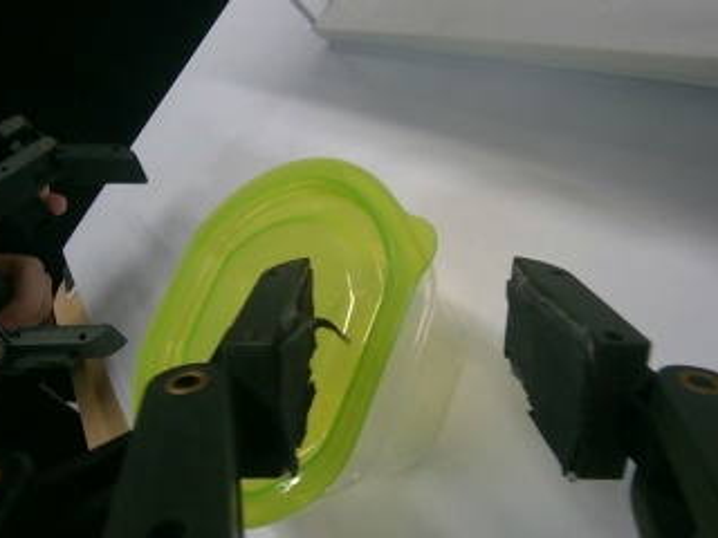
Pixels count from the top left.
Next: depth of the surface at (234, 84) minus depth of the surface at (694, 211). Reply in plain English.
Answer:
22.4 cm behind.
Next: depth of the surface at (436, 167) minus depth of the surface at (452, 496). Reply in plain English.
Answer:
5.6 cm behind.
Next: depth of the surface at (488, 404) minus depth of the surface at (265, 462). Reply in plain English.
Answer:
7.4 cm behind.
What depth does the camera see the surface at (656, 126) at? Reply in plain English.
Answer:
15.1 cm from the camera.
